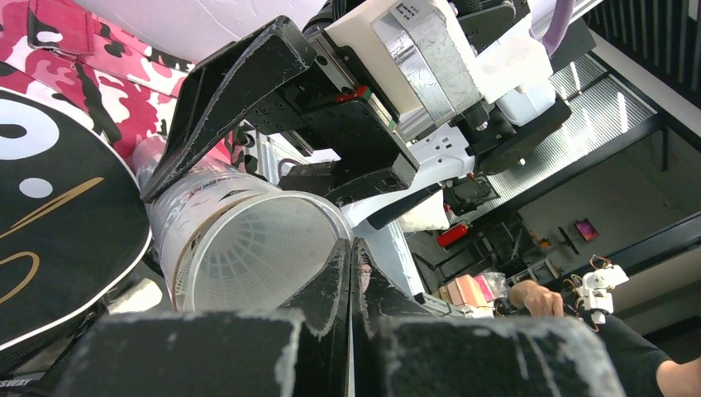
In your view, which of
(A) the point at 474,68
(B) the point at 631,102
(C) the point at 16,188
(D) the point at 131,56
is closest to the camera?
(A) the point at 474,68

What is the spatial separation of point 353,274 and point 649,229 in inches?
184.80

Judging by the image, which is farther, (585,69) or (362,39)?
(585,69)

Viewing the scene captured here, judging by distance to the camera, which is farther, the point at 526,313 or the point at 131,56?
the point at 526,313

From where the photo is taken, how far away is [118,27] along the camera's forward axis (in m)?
0.520

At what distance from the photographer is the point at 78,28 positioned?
1.506ft

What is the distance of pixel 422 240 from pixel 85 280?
3.681 metres

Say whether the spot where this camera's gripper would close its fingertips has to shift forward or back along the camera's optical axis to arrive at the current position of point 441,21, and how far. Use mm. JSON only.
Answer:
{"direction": "back", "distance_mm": 27}

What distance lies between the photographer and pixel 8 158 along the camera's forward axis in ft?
0.971

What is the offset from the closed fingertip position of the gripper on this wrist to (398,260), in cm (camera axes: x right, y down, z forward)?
(11.1, 14.2, 79.2)

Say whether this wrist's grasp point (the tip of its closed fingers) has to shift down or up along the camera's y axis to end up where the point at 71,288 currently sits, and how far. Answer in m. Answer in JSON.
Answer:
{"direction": "down", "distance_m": 0.049}

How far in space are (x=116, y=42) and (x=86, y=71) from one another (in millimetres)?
86

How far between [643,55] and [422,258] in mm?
3119

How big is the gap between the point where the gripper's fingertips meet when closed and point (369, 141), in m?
0.076

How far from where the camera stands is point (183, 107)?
0.665 ft

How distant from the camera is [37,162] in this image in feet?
1.018

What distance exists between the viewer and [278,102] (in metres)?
0.205

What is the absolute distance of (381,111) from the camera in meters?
0.188

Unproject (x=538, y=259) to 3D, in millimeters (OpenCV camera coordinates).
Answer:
(2075, 677, 4055)

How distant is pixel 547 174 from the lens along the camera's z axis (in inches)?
161.29

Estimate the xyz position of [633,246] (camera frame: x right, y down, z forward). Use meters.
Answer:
(2.779, 0.463, 3.550)

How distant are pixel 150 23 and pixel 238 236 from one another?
0.555m

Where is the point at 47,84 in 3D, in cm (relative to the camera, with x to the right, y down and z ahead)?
(-33.7, -12.6, 38.7)

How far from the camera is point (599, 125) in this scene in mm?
3977

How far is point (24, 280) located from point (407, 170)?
28.3cm

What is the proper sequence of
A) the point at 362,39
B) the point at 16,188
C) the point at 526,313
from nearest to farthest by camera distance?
the point at 362,39, the point at 16,188, the point at 526,313

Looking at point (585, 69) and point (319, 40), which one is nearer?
point (319, 40)
